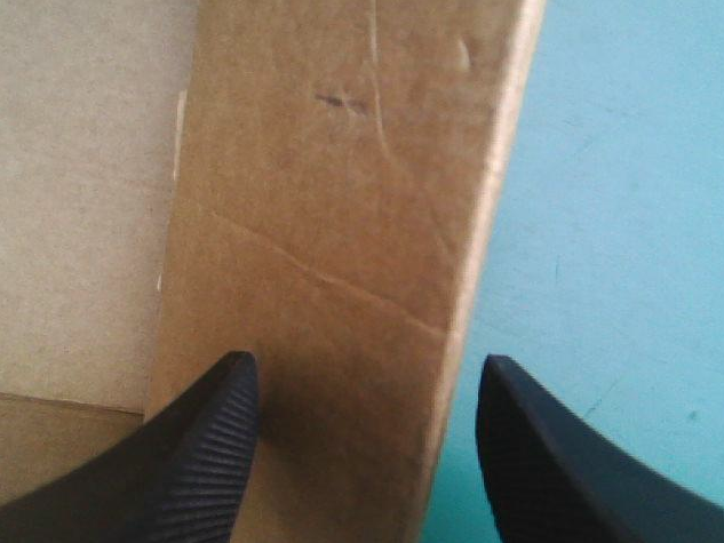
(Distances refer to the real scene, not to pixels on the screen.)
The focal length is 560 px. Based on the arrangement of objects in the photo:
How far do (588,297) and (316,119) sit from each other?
131 mm

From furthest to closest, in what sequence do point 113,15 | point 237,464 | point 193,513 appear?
point 113,15 → point 237,464 → point 193,513

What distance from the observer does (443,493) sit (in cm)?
21.6

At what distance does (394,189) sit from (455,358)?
0.03 metres

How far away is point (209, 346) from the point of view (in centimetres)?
15.1

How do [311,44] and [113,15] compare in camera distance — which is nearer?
[311,44]

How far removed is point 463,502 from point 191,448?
0.16 metres

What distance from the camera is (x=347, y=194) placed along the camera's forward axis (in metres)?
0.10

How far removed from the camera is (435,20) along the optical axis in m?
0.09

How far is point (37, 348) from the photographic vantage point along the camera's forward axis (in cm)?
19.7

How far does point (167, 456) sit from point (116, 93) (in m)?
0.14

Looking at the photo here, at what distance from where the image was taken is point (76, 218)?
18.7cm

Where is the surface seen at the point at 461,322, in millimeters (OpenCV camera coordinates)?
(16, 8, 90)

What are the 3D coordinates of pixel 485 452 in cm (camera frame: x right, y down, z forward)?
(2.5, 3.6, 11.7)

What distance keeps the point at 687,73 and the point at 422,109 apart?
0.14 m

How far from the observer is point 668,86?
18.1 cm

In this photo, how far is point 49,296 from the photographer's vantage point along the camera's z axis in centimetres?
19.3

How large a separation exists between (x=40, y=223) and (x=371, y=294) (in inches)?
5.45

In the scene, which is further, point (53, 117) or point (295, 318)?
point (53, 117)

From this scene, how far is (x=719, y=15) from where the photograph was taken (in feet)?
0.58

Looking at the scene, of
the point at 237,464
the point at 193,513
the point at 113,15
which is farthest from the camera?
the point at 113,15

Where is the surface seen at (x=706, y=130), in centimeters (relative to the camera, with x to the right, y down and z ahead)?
(11.3, -4.6, 18.5)

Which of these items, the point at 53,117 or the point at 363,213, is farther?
the point at 53,117
